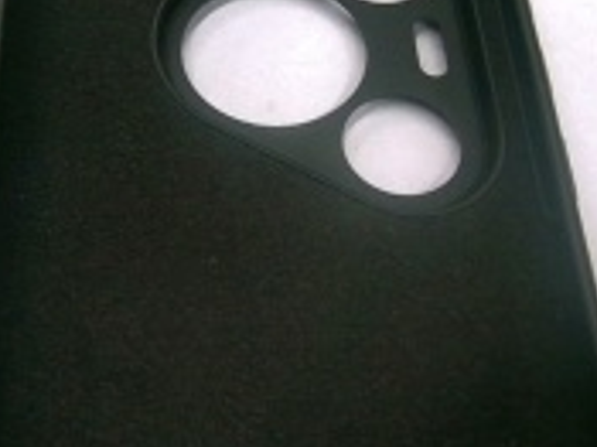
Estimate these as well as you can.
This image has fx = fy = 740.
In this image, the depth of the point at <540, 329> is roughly 0.102 m.
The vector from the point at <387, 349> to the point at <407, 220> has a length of 0.020 m.
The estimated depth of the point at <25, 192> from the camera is 0.102 m.
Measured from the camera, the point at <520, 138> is 0.116 m away.
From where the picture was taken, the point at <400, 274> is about 0.103 m away.
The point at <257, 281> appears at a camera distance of 0.100 m.
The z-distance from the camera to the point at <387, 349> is 0.098 m.
